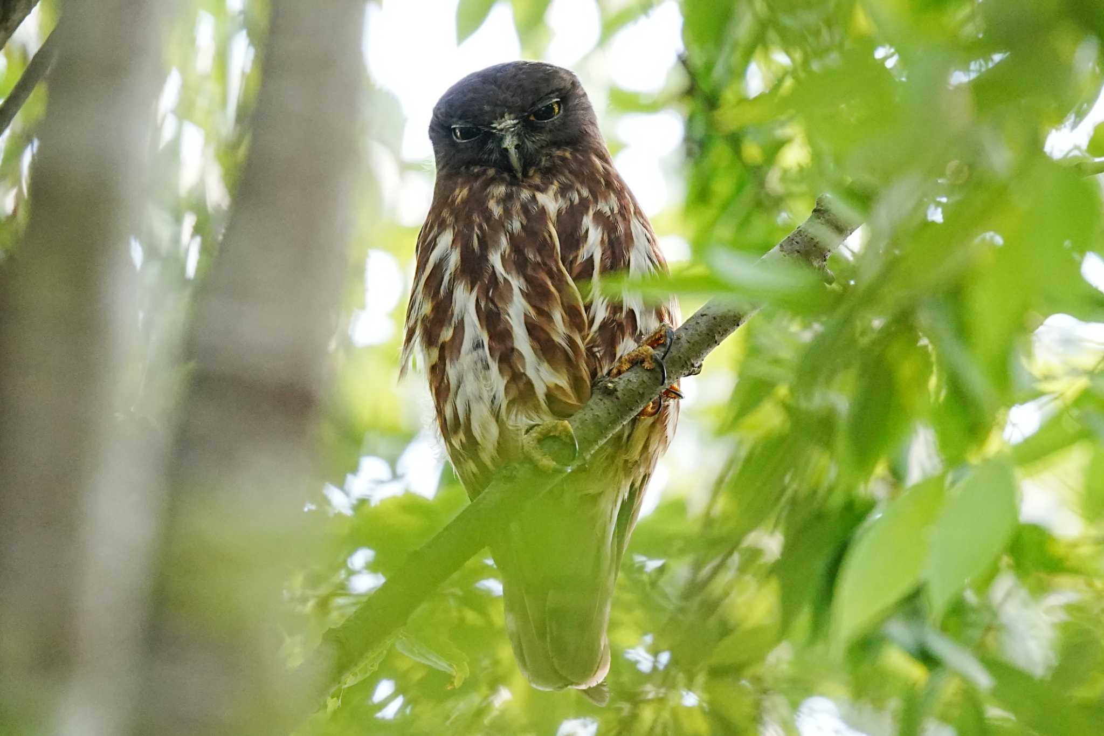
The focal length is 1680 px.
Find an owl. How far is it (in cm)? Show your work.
Position in the image: (539, 344)
Edges: (512, 62), (579, 689)
Apparent size = sqrt((579 - 512)^2 + (689 - 62)^2) = 631 px
Actual size ≈ 33.0 cm
Depth = focal length * actual size / apparent size = 1680 * 33.0 / 631 = 87.9 cm
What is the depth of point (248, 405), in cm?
49.1
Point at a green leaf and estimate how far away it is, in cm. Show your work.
Position in the image: (884, 559)
Edges: (834, 641), (937, 476)
Apparent size = sqrt((937 - 834)^2 + (641 - 476)^2) = 195 px
Actual size ≈ 7.1 cm
Depth = focal length * actual size / apparent size = 1680 * 7.1 / 195 = 61.2 cm
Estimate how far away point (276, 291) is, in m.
0.499
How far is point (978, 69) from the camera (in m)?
0.466
